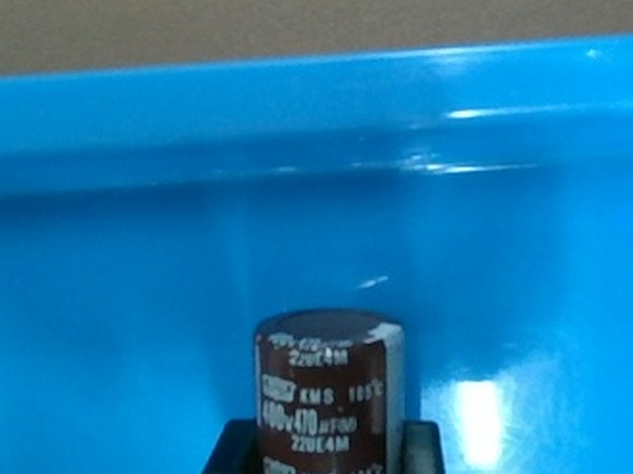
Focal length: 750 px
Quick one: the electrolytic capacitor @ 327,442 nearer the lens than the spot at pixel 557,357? yes
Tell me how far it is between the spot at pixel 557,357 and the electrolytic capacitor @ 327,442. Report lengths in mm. Roughly 61 mm in a straight line.
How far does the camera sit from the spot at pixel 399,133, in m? Looks like 0.131 m.
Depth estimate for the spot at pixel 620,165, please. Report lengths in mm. The depth is 156 mm.
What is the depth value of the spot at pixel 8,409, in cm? Around 17.7 cm.
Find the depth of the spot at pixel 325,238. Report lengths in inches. 6.5 in or so.
